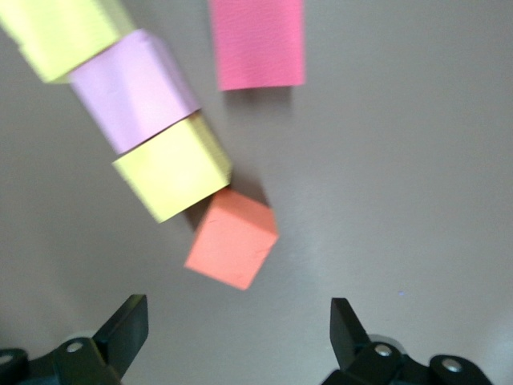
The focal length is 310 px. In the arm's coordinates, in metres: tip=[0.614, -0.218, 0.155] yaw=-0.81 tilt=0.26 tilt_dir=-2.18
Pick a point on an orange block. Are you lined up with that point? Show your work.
Orange block: at (237, 232)
Where the gripper would land: (239, 229)
Error right in the picture ≈ -0.001 m
Error up in the picture ≈ -0.001 m
Picture right, in the arm's axes = (cos(yaw), sin(yaw)) = (cos(-0.81), sin(-0.81)) = (0.689, -0.724)
Picture up, in the arm's axes = (-sin(yaw), cos(yaw)) = (0.724, 0.689)
Move = error right × picture right + error up × picture up = -0.001 × (0.689, -0.724) + (-0.001) × (0.724, 0.689) = (-0.001, 0.000) m
New position = tip + move = (0.614, -0.218) + (-0.001, 0.000) = (0.613, -0.218) m
Length of the move = √((-0.001)² + 0.000²) = 0.001 m
Lined up (within 0.02 m)? 0.001 < 0.02, so yes
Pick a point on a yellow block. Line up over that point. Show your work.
Yellow block: at (179, 168)
Where the gripper would land: (239, 229)
Error right in the picture ≈ -0.044 m
Error up in the picture ≈ 0.056 m
Picture right, in the arm's axes = (cos(yaw), sin(yaw)) = (cos(-0.81), sin(-0.81)) = (0.689, -0.724)
Picture up, in the arm's axes = (-sin(yaw), cos(yaw)) = (0.724, 0.689)
Move = error right × picture right + error up × picture up = -0.044 × (0.689, -0.724) + 0.056 × (0.724, 0.689) = (0.010, 0.070) m
New position = tip + move = (0.614, -0.218) + (0.010, 0.070) = (0.624, -0.148) m
Length of the move = √(0.010² + 0.070²) = 0.071 m
Lined up before the move (within 0.02 m)? 0.071 ≥ 0.02, so no
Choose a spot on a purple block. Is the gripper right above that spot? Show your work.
Purple block: at (132, 87)
Where the gripper would land: (239, 229)
Error right in the picture ≈ -0.069 m
Error up in the picture ≈ 0.114 m
Picture right, in the arm's axes = (cos(yaw), sin(yaw)) = (cos(-0.81), sin(-0.81)) = (0.689, -0.724)
Picture up, in the arm's axes = (-sin(yaw), cos(yaw)) = (0.724, 0.689)
Move = error right × picture right + error up × picture up = -0.069 × (0.689, -0.724) + 0.114 × (0.724, 0.689) = (0.035, 0.129) m
New position = tip + move = (0.614, -0.218) + (0.035, 0.129) = (0.649, -0.089) m
Length of the move = √(0.035² + 0.129²) = 0.134 m
Lined up (within 0.02 m)? 0.134 ≥ 0.02, so no
